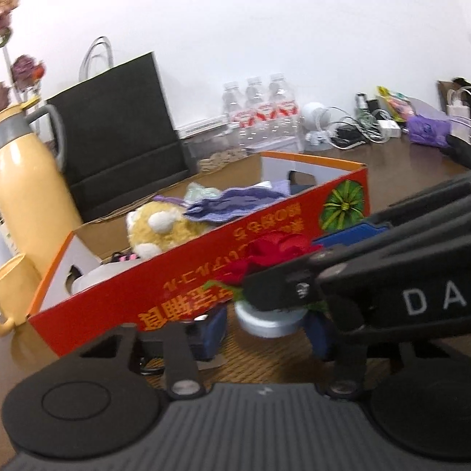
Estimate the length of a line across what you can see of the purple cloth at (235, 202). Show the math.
Real size: about 7.6 cm
Endpoints: (188, 219), (273, 189)
Size in the image = sqrt((273 - 188)^2 + (219 - 189)^2) = 90 px
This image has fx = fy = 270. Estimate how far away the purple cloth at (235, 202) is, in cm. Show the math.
Distance = focal length * real size / size in the image = 270 * 7.6 / 90 = 22.8 cm
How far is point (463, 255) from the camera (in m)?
0.037
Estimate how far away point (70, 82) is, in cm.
42.5
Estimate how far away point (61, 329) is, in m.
0.152
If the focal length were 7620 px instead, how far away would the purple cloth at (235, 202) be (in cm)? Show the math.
Distance = focal length * real size / size in the image = 7620 * 7.6 / 90 = 643.5 cm
